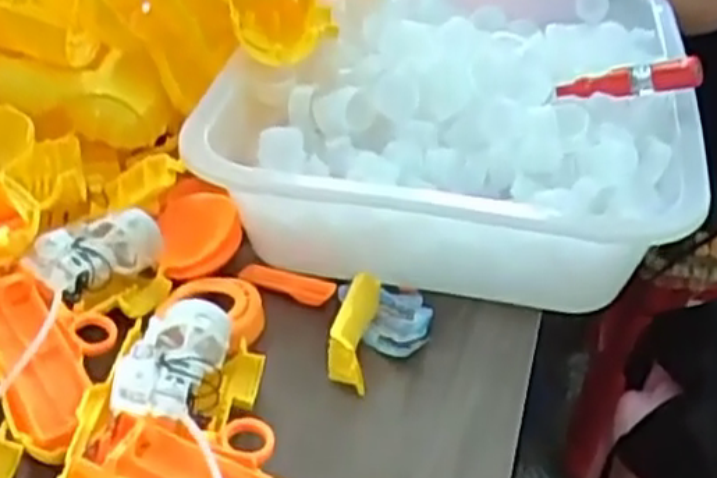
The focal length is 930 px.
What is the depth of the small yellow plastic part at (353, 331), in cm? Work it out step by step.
Opposite edges: (361, 273), (343, 385)
Physical span ≈ 6.2 cm
Span in pixels = √((361 − 343)² + (385 − 273)²) = 113 px
Distance = focal length × physical span / span in pixels = 930 × 6.2 / 113 = 51.0 cm
